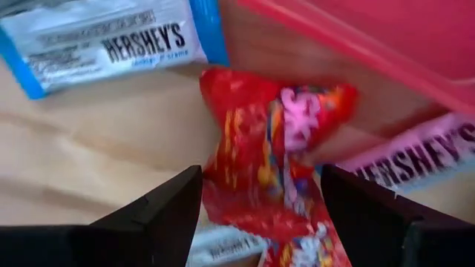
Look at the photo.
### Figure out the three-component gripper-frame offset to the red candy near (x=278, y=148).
Should be 4 mm to the right, 17 mm up and 9 mm back.

